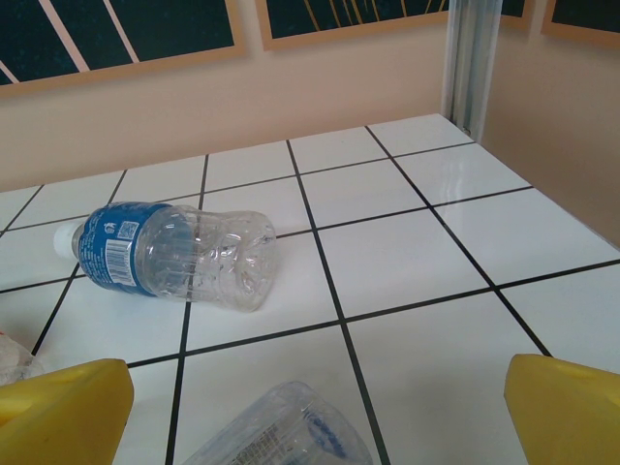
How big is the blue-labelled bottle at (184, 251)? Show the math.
True size ≈ 16.2 cm
Edge pixels: (56, 231), (275, 265)
Apparent size = √((275 − 56)² + (265 − 231)²) = 222 px
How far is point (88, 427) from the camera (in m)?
0.077
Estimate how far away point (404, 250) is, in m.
0.282
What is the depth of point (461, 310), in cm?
23.1
